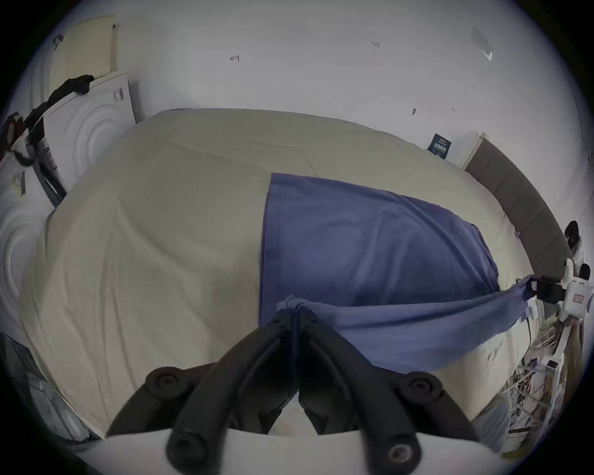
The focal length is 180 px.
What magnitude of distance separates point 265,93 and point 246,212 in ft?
2.599

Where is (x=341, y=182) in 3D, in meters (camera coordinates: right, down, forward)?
(0.093, -0.116, 0.356)

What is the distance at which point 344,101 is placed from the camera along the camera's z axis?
2.339ft

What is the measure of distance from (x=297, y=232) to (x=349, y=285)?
10.7 centimetres

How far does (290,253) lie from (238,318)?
0.356 ft

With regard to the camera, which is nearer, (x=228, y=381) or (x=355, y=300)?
(x=228, y=381)

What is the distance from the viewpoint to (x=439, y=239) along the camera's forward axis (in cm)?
30.2

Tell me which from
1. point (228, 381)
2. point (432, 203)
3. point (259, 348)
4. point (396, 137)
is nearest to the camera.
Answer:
point (228, 381)

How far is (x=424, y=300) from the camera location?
221 millimetres

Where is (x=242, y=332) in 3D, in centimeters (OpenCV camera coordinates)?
(-6.1, 10.7, 17.7)

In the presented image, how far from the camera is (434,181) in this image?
512 mm

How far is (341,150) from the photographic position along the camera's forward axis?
0.479 metres

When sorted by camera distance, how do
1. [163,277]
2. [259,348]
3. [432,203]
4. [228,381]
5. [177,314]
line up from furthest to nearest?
[432,203] → [163,277] → [177,314] → [259,348] → [228,381]

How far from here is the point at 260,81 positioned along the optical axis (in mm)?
637

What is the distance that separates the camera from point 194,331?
166mm

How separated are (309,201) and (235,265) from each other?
0.547ft

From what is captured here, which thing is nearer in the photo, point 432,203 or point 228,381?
point 228,381

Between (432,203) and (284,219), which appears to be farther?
(432,203)

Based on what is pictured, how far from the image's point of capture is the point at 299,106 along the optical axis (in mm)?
747

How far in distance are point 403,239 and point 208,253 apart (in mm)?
319

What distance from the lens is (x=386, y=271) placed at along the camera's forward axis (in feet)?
0.805

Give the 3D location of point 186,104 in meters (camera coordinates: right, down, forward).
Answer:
(-0.604, -0.730, 0.675)

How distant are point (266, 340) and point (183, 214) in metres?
0.264
